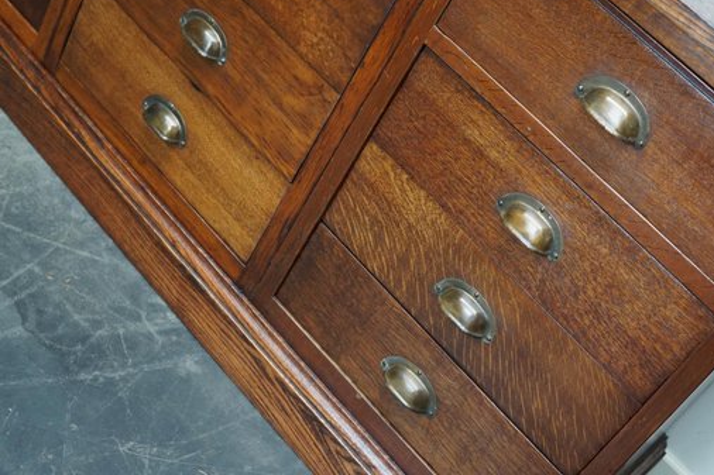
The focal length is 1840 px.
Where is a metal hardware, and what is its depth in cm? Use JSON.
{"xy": [615, 109], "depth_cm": 183.4}
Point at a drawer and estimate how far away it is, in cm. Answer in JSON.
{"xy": [685, 116], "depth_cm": 180.1}
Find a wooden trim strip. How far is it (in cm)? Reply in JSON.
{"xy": [582, 175], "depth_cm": 188.2}
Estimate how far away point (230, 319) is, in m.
2.23
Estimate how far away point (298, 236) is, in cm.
214.8
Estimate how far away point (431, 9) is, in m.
1.95
